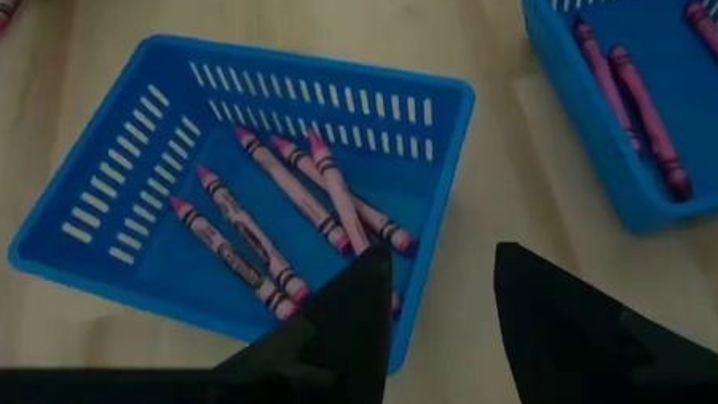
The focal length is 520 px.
Q1. Is the red crayon at pixel (x=677, y=179) within 4 cm of the gripper's line of approach?
(1) Yes
(2) No
A1. 2

Q2. How far is the blue tray at pixel (x=102, y=240) in front of your fingers, counting only the gripper's forward direction?
(1) 19 cm
(2) 3 cm
(3) 5 cm
(4) 10 cm
A2. 4

Q3. Estimate how much forward motion is left before the fingertips draw level with the red crayon at pixel (x=677, y=179).
(1) 46 cm
(2) 6 cm
(3) 23 cm
(4) 11 cm
A3. 4

